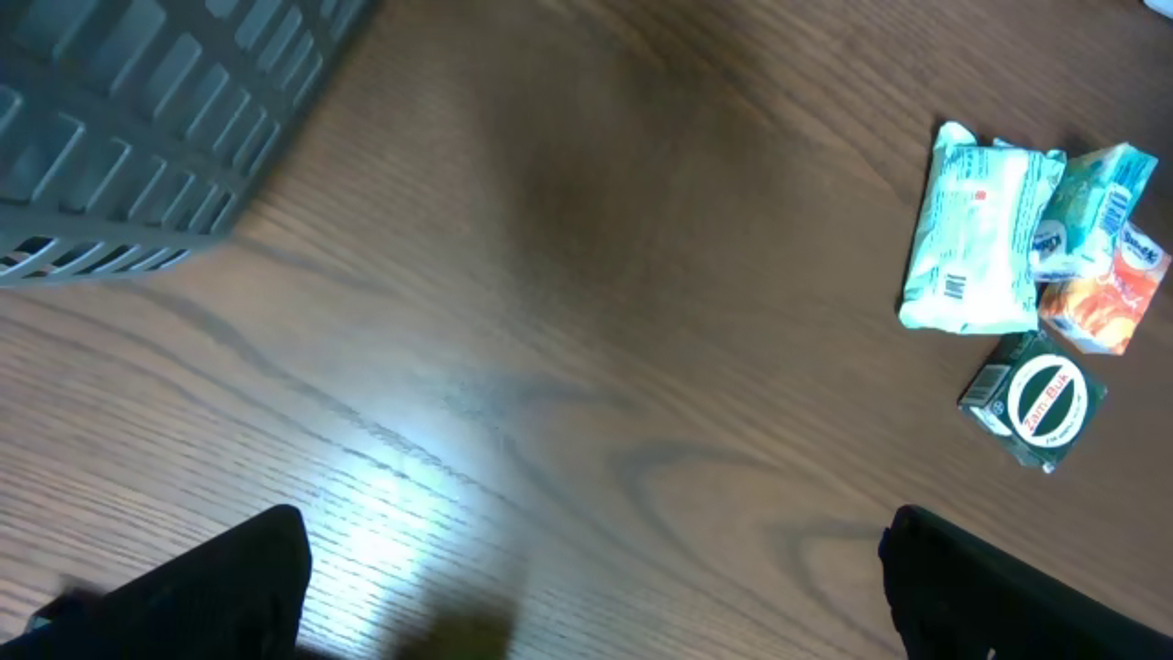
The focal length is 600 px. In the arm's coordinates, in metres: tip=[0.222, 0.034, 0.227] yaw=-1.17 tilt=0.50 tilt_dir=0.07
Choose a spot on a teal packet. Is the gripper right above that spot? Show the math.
Teal packet: at (1102, 186)
Where the gripper would land: (513, 395)
Offset right in the image ≈ 0.324 m
Offset up in the image ≈ 0.121 m
Image right, in the arm's axes = (cos(yaw), sin(yaw)) = (cos(-1.17), sin(-1.17)) = (0.390, -0.921)
Image up, in the arm's axes = (-sin(yaw), cos(yaw)) = (0.921, 0.390)
Move = offset right × image right + offset up × image up = 0.324 × (0.390, -0.921) + 0.121 × (0.921, 0.390) = (0.238, -0.251) m
Goal = tip + move = (0.222, 0.034) + (0.238, -0.251) = (0.460, -0.217) m
Distance to move = √(0.238² + (-0.251)²) = 0.346 m
Lined up (within 0.02 m)? 0.346 ≥ 0.02, so no
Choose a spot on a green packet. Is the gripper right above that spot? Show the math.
Green packet: at (1032, 396)
Where the gripper would land: (513, 395)
Offset right in the image ≈ 0.308 m
Offset up in the image ≈ 0.000 m
Image right, in the arm's axes = (cos(yaw), sin(yaw)) = (cos(-1.17), sin(-1.17)) = (0.390, -0.921)
Image up, in the arm's axes = (-sin(yaw), cos(yaw)) = (0.921, 0.390)
Move = offset right × image right + offset up × image up = 0.308 × (0.390, -0.921) + 0.000 × (0.921, 0.390) = (0.120, -0.284) m
Goal = tip + move = (0.222, 0.034) + (0.120, -0.284) = (0.342, -0.250) m
Distance to move = √(0.120² + (-0.284)²) = 0.308 m
Lined up (within 0.02 m)? 0.308 ≥ 0.02, so no
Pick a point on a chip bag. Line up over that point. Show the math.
Chip bag: at (972, 296)
Where the gripper would land: (513, 395)
Offset right in the image ≈ 0.261 m
Offset up in the image ≈ 0.060 m
Image right, in the arm's axes = (cos(yaw), sin(yaw)) = (cos(-1.17), sin(-1.17)) = (0.390, -0.921)
Image up, in the arm's axes = (-sin(yaw), cos(yaw)) = (0.921, 0.390)
Move = offset right × image right + offset up × image up = 0.261 × (0.390, -0.921) + 0.060 × (0.921, 0.390) = (0.157, -0.217) m
Goal = tip + move = (0.222, 0.034) + (0.157, -0.217) = (0.379, -0.183) m
Distance to move = √(0.157² + (-0.217)²) = 0.268 m
Lined up before the move (within 0.02 m)? 0.268 ≥ 0.02, so no
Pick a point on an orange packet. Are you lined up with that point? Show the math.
Orange packet: at (1093, 308)
Where the gripper would land: (513, 395)
Offset right in the image ≈ 0.344 m
Offset up in the image ≈ 0.053 m
Image right, in the arm's axes = (cos(yaw), sin(yaw)) = (cos(-1.17), sin(-1.17)) = (0.390, -0.921)
Image up, in the arm's axes = (-sin(yaw), cos(yaw)) = (0.921, 0.390)
Move = offset right × image right + offset up × image up = 0.344 × (0.390, -0.921) + 0.053 × (0.921, 0.390) = (0.183, -0.296) m
Goal = tip + move = (0.222, 0.034) + (0.183, -0.296) = (0.405, -0.262) m
Distance to move = √(0.183² + (-0.296)²) = 0.348 m
Lined up (within 0.02 m)? 0.348 ≥ 0.02, so no
